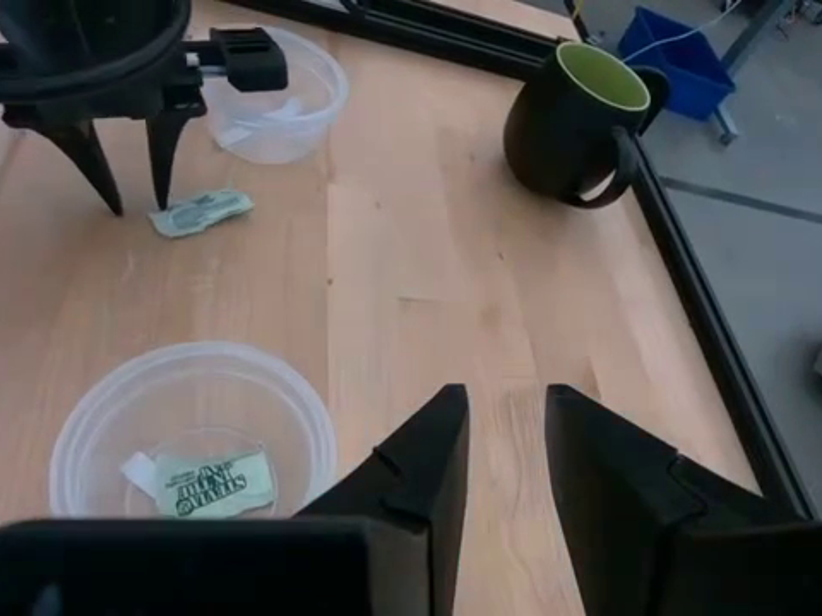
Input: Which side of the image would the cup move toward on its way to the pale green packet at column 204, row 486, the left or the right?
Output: Left
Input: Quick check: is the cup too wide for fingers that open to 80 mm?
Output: Yep
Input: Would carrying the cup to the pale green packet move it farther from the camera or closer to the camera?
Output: Closer
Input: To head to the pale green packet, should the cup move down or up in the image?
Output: Down
